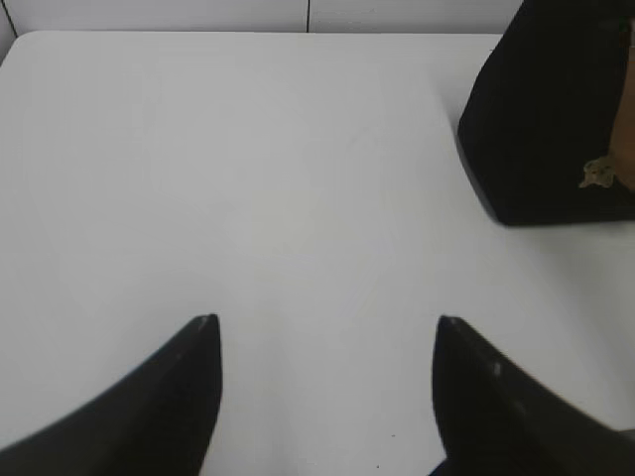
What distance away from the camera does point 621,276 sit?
1.432 ft

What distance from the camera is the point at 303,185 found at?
481 millimetres

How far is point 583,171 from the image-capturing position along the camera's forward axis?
0.423 m

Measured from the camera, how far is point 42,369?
0.339 metres

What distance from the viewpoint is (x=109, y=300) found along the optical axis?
1.241 ft

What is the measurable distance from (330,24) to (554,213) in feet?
1.356

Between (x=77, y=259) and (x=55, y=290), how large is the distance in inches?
1.23

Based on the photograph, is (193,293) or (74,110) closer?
(193,293)

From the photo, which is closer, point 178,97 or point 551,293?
point 551,293

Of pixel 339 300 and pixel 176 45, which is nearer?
pixel 339 300

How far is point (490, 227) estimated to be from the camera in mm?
462

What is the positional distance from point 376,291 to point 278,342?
0.306 feet

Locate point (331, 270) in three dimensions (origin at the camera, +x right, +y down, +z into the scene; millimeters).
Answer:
(12, 41, 415)

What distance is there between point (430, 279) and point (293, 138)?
0.216 meters

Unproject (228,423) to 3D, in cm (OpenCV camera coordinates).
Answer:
(-5.9, 13.4, 32.5)

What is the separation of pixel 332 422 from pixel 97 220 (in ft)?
0.866

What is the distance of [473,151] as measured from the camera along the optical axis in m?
0.508

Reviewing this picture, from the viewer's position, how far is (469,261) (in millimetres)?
434

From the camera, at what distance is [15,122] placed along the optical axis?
50.8 centimetres

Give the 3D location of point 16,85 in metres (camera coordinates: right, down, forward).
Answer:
(-0.337, -0.152, 0.550)

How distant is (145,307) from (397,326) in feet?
0.643
